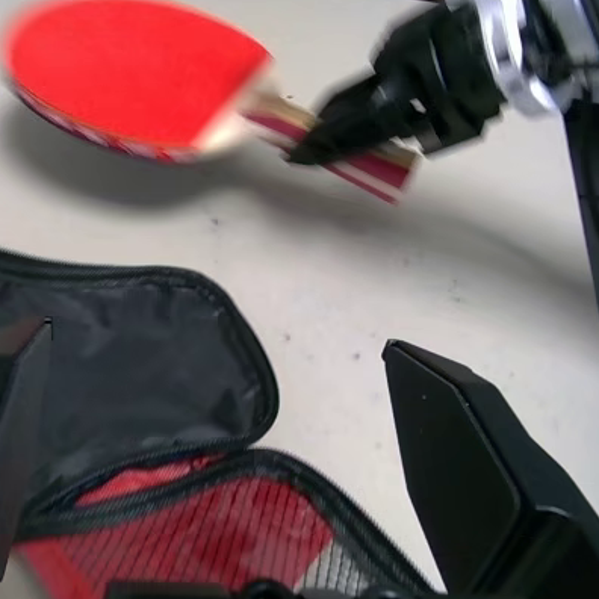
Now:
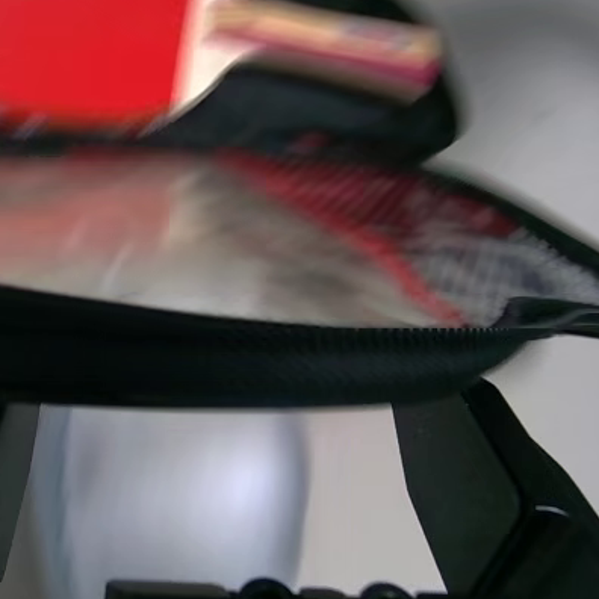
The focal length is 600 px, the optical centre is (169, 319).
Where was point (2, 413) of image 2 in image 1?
on the gripper
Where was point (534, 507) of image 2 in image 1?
on the gripper
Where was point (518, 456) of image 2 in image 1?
on the gripper
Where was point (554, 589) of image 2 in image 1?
on the gripper
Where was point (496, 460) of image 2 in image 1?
on the gripper
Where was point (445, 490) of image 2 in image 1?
on the gripper
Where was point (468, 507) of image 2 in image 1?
on the gripper
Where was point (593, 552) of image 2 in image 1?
on the gripper
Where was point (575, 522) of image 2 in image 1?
on the gripper
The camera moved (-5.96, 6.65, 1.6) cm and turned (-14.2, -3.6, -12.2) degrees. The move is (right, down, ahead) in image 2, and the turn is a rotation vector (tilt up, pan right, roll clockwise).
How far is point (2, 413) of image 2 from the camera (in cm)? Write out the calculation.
In image 1: it moves with the camera, so can't triangulate
Depth by eye ≈ 9.0 cm
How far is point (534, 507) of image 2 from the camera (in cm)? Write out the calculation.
In image 1: it moves with the camera, so can't triangulate
Depth by eye ≈ 7.8 cm
